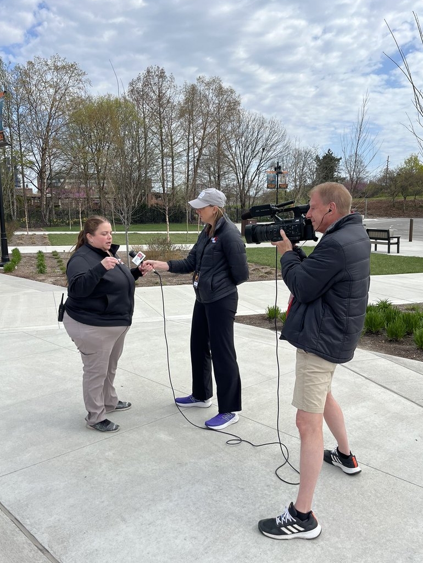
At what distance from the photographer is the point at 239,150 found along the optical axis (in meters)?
41.9

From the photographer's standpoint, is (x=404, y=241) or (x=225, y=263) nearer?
(x=225, y=263)

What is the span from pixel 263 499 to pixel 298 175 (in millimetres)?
39167

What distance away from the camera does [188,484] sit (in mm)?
2721

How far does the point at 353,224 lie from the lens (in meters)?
2.24

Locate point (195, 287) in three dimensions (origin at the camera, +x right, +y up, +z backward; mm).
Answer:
(-123, -50, -3506)

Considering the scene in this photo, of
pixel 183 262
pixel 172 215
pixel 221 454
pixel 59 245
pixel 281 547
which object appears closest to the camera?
pixel 281 547

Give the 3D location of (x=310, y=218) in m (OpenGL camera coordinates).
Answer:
(0.53, 0.34, -2.41)

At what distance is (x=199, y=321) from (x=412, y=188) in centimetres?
7135

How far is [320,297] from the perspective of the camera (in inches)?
88.4

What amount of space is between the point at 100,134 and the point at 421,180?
46.5 meters

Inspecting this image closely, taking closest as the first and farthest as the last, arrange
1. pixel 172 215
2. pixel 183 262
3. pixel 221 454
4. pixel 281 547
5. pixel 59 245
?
pixel 281 547 → pixel 221 454 → pixel 183 262 → pixel 59 245 → pixel 172 215

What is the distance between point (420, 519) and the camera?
7.81 feet

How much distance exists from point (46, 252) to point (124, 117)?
21.0 feet

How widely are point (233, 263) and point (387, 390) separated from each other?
2019mm

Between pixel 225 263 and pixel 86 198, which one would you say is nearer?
pixel 225 263

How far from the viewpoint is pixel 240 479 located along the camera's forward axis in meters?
2.78

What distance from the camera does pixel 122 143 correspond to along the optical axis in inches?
530

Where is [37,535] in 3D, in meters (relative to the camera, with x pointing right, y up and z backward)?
(-0.90, -1.31, -2.29)

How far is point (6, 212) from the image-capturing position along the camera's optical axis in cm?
2951

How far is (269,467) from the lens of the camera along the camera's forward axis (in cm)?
291

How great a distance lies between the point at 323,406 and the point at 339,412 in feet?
1.58

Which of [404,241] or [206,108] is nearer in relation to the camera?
[404,241]
